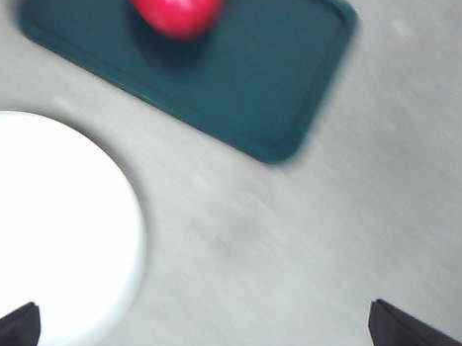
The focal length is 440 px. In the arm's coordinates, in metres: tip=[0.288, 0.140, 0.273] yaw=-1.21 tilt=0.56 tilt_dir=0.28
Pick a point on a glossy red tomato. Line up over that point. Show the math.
Glossy red tomato: pixel (180, 4)
Spot straight below the gripper: (187, 299)
Offset right in the picture ≈ -0.011 m
Offset up in the picture ≈ 0.211 m
Picture right, in the arm's axes = (cos(yaw), sin(yaw)) = (cos(-1.21), sin(-1.21)) = (0.353, -0.936)
Picture up, in the arm's axes = (-sin(yaw), cos(yaw)) = (0.936, 0.353)
Move = offset right × picture right + offset up × picture up = -0.011 × (0.353, -0.936) + 0.211 × (0.936, 0.353) = (0.194, 0.085) m
New position = tip + move = (0.288, 0.140) + (0.194, 0.085) = (0.482, 0.225) m
Length of the move = √(0.194² + 0.085²) = 0.212 m
Lined up before moving (within 0.02 m)? 0.212 ≥ 0.02, so no
